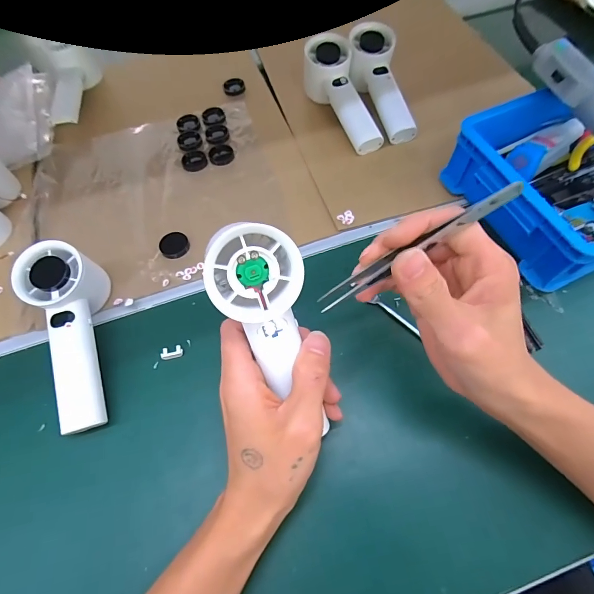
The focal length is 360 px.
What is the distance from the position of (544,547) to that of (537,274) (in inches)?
8.56

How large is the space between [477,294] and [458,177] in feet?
0.693

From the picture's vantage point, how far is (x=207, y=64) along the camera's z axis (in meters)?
0.513

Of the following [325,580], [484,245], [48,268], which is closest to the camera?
[484,245]

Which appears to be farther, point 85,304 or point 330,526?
point 85,304

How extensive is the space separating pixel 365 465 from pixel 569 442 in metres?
0.139

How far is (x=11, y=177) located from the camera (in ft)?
1.329

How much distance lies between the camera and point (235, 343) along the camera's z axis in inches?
9.25

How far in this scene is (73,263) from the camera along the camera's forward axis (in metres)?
0.310

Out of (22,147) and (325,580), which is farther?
(22,147)

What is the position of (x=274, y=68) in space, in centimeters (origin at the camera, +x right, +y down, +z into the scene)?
(-3.3, -32.7, 51.5)

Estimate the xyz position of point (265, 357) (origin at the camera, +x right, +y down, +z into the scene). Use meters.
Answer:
(-0.021, 0.040, 0.236)

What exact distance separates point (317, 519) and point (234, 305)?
0.593ft

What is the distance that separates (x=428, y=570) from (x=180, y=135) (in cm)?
49.9

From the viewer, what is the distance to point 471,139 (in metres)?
0.332

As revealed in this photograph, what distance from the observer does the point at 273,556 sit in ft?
0.843

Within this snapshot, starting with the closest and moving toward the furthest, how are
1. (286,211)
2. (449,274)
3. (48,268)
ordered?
(449,274) < (48,268) < (286,211)

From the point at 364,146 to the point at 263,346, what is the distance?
290 millimetres

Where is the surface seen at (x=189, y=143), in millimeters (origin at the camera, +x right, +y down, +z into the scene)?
(-134, -191, 446)

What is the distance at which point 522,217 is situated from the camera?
30.9cm

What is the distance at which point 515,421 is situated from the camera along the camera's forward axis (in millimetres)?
223

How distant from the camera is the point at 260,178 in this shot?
416mm
